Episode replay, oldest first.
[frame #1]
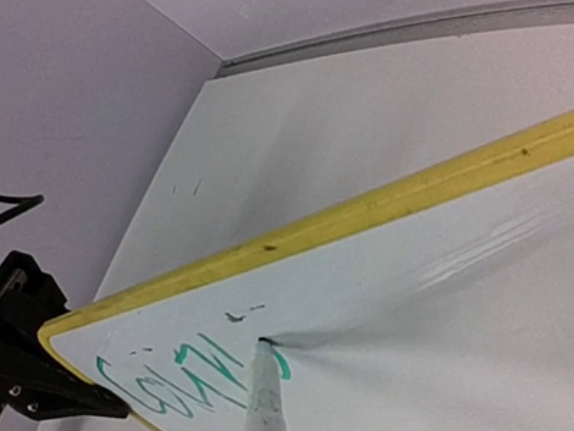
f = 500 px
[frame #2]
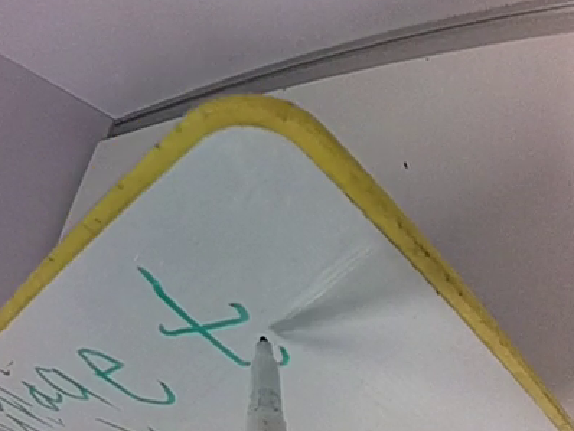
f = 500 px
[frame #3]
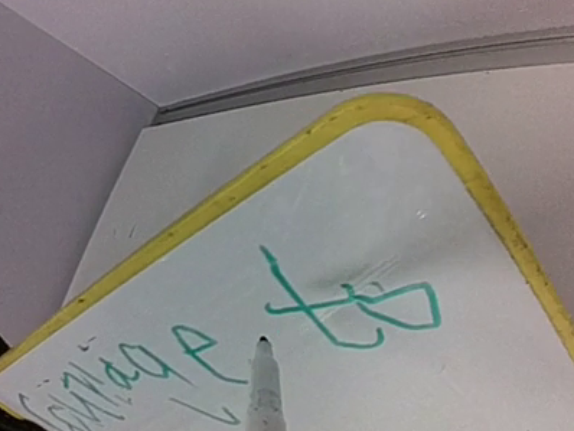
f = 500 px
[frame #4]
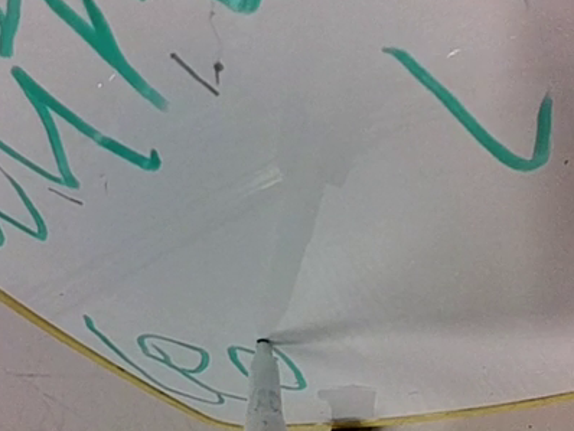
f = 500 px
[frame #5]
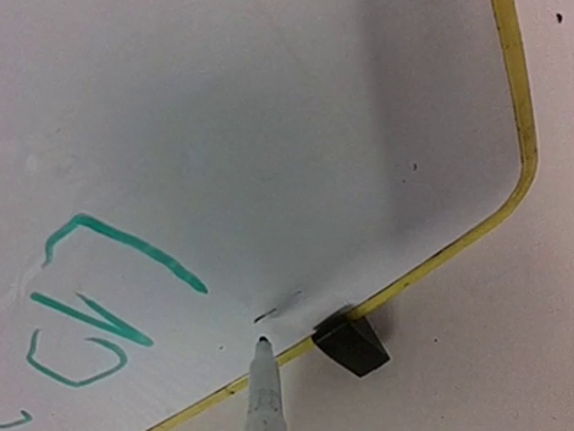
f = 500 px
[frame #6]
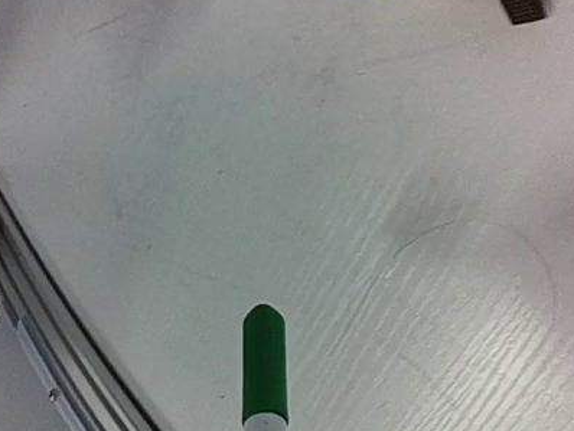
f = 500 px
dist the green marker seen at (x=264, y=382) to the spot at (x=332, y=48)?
146 mm
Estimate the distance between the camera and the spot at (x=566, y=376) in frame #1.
120 mm
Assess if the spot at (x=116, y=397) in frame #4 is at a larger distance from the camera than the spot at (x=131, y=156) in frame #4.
yes
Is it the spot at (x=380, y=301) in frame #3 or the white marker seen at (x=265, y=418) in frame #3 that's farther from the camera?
the spot at (x=380, y=301) in frame #3
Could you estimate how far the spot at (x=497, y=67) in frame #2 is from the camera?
326 mm
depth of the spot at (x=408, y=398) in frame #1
149 mm
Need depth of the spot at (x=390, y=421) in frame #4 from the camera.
181 mm
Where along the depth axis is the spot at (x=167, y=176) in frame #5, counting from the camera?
99 mm
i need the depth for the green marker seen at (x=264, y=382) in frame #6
116 mm
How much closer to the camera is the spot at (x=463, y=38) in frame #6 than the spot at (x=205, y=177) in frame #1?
471 mm
